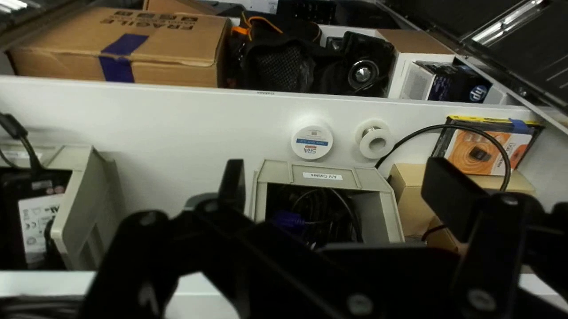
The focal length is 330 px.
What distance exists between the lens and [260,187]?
0.505 meters

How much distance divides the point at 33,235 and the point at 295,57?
1.934 feet

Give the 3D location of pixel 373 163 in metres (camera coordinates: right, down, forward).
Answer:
(0.167, 0.005, 0.617)

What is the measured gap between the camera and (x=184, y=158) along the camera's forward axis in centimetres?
59.0

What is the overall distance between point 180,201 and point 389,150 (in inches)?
16.28

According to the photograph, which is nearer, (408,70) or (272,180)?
(272,180)

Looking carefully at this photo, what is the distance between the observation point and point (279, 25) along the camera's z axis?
2.837 feet

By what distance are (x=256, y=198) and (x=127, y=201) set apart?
1.026 feet

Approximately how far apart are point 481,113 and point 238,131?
43.7 cm

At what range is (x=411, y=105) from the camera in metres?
0.565

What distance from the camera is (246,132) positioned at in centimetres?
56.6

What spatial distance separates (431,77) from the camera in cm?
77.3

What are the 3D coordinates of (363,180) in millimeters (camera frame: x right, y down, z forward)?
(135, 35, 563)

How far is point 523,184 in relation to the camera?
1.906ft

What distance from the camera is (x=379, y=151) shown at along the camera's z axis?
0.587 metres

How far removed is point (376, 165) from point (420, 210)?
0.113 m

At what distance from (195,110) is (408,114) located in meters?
0.368

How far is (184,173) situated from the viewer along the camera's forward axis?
60.8 cm

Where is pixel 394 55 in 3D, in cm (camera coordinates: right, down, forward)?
(29.2, -28.4, 87.9)

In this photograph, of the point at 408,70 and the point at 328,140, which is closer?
the point at 328,140

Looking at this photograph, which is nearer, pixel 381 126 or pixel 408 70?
pixel 381 126
